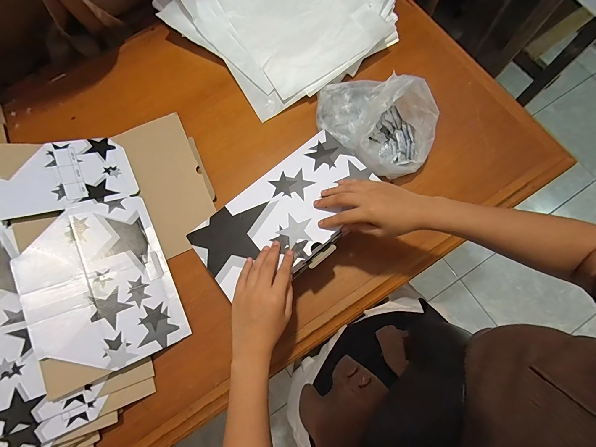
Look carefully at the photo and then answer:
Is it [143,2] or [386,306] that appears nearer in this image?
[386,306]

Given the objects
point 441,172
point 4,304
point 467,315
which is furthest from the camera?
point 467,315

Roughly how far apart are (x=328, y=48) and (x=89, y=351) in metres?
0.691

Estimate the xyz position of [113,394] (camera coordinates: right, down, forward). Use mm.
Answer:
(-291, 270, 459)

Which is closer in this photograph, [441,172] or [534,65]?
[441,172]

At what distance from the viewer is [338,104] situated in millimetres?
520

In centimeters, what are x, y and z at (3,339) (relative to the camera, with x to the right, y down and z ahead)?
(-41.4, 16.3, 41.1)

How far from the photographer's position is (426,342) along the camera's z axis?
0.291 metres

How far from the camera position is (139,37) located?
672 millimetres

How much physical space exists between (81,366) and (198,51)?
0.622 metres

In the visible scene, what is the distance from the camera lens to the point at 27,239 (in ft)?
1.523

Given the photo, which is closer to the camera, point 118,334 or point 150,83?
point 118,334

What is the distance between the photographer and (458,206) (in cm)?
37.5

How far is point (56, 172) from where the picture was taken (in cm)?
51.4

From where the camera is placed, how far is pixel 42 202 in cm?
48.4

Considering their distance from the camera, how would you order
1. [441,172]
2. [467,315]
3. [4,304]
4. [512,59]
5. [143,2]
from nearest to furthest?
[4,304] → [441,172] → [143,2] → [467,315] → [512,59]

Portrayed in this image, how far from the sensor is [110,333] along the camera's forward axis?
0.462 meters

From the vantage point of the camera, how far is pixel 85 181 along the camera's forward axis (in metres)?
0.527

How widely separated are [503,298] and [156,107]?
4.528 feet

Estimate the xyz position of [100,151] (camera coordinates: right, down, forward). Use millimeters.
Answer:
(-378, -137, 559)

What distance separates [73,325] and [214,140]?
0.395m

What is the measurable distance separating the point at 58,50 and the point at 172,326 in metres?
0.726

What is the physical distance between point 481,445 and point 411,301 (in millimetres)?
409
